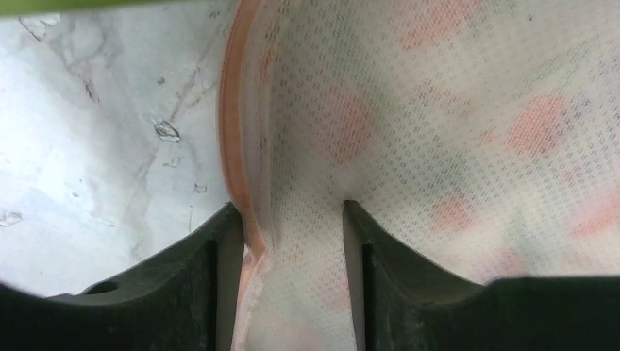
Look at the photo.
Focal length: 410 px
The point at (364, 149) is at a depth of 136 millimeters.
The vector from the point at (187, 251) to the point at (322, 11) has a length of 70 millimeters.
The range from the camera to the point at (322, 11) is 106 millimeters.
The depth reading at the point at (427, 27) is 110 millimeters.
